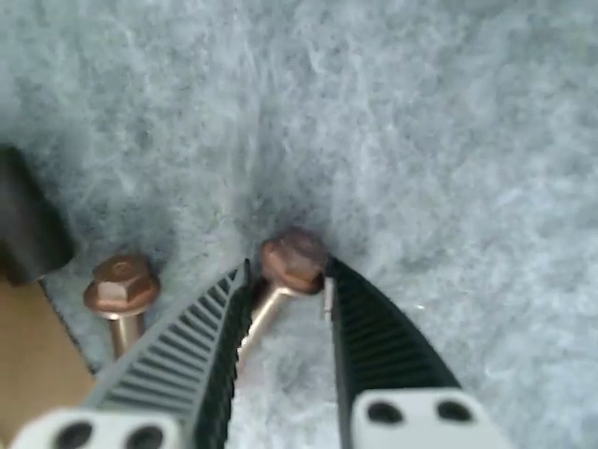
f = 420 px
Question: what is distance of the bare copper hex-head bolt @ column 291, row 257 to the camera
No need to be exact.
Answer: Approximately 10 cm

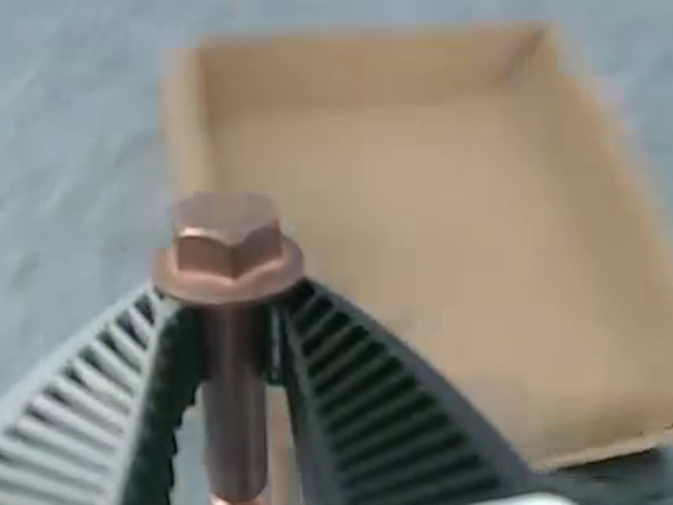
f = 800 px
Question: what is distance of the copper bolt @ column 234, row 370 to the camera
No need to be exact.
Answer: Approximately 11 cm

